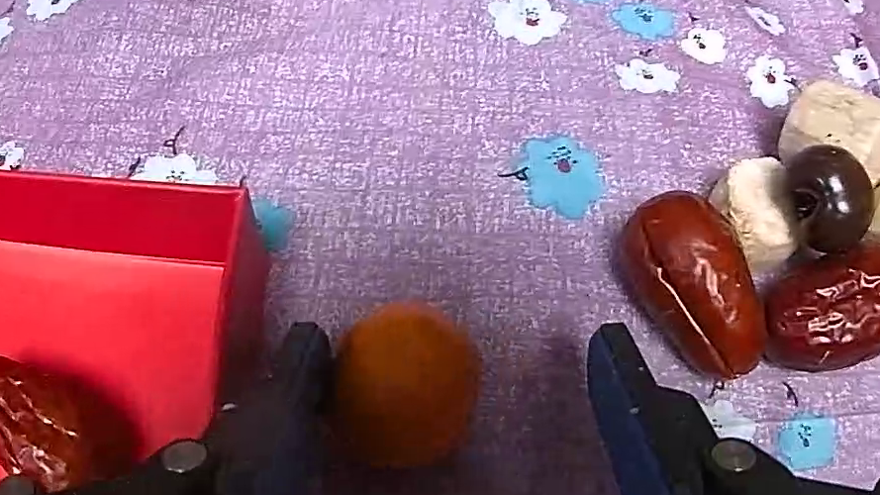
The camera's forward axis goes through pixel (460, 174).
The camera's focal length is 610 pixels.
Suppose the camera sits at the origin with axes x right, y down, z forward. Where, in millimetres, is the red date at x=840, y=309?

94, 32, 128

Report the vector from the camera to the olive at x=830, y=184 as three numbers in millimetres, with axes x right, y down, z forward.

93, 2, 134

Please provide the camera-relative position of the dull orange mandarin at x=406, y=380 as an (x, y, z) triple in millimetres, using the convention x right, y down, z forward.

-10, 36, 105

